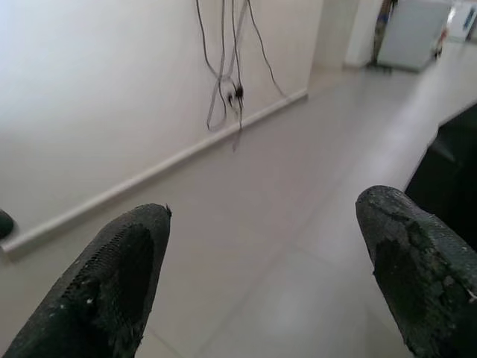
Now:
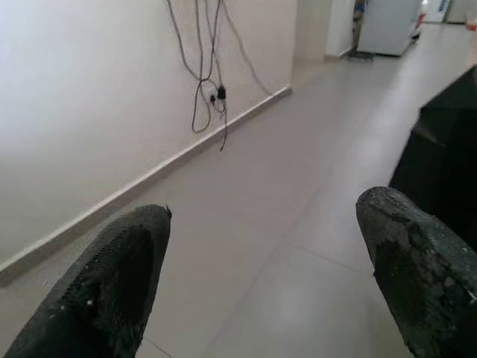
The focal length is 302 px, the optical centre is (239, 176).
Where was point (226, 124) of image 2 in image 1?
[241, 123]
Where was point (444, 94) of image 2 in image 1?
[465, 114]
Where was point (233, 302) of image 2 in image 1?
[234, 300]
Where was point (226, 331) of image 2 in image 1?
[225, 328]
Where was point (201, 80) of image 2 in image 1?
[220, 78]
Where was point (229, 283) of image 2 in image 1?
[232, 281]
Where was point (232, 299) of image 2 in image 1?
[233, 297]
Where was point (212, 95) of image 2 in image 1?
[230, 94]
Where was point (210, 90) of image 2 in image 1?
[228, 89]
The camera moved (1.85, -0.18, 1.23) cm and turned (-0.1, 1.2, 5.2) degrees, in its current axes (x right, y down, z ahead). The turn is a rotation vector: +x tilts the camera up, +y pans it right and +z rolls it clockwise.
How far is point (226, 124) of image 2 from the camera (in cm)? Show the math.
Same point in image 1: (241, 123)
Lens distortion: small
Corrected for the turn = (241, 123) rotated by (0.1, -1.2, -5.2) degrees = (230, 123)
Shift in x = 230 − 226 = 4 px, too small to triangulate
Depth ≈ 169.1 cm
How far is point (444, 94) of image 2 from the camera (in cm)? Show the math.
Same point in image 1: (465, 114)
Lens distortion: small
Corrected for the turn = (465, 114) rotated by (0.1, -1.2, -5.2) degrees = (449, 95)
Shift in x = 449 − 444 = 5 px, too small to triangulate
Depth ≈ 57.0 cm
